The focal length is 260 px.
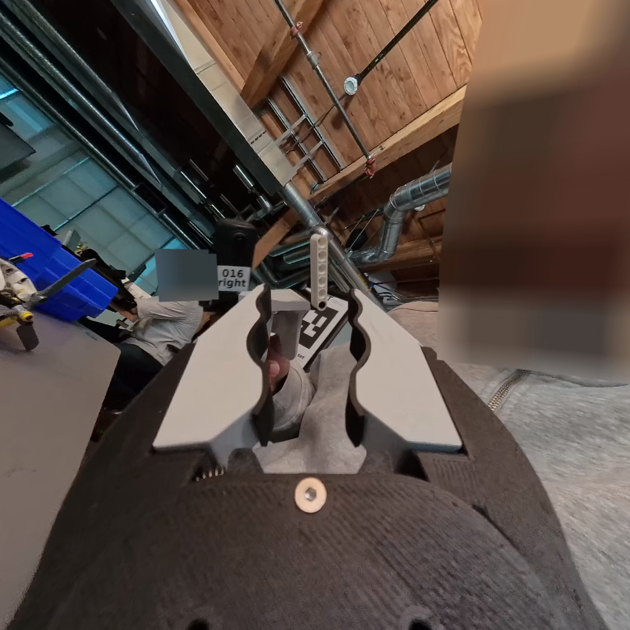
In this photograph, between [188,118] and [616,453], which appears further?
[188,118]

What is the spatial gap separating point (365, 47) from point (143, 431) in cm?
311.1

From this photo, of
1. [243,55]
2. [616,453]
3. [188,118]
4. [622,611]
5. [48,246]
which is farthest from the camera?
[188,118]

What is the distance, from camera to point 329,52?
2.35 metres

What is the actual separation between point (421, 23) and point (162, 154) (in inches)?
151.97

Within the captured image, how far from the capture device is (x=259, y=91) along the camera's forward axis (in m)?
2.71

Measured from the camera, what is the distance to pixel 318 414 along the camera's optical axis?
0.30 meters

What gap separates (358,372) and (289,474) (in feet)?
0.12

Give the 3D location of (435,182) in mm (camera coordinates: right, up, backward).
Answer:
(887, 977, -1945)

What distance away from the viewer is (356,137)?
2250mm

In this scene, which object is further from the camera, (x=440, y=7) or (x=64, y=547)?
(x=440, y=7)

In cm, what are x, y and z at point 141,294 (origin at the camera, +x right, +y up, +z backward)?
(-160.6, 18.7, -244.3)

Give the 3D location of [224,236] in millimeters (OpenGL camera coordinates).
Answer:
(-96, 83, -281)

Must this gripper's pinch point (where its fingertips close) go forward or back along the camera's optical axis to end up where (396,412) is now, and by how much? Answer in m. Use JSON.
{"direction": "back", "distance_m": 0.083}

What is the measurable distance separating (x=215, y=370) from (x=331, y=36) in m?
3.23

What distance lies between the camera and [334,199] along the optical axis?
358.6cm

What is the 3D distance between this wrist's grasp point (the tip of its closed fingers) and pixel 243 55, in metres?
3.90

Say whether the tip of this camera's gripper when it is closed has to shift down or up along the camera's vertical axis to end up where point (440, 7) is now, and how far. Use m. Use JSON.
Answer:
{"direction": "up", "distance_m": 2.066}

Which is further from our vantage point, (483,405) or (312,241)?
(312,241)

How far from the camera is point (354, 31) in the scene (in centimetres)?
214.1

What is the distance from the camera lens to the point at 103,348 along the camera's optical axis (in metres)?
0.50

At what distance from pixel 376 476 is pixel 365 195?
11.960ft

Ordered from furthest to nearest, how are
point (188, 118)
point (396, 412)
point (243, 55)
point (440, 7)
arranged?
1. point (188, 118)
2. point (243, 55)
3. point (440, 7)
4. point (396, 412)

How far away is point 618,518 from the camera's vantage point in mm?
131

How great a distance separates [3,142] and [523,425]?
6.92m

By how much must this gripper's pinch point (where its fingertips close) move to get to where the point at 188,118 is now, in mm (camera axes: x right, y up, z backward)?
(-1713, 2643, -3418)

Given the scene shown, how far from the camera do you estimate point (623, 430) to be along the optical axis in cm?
16.5
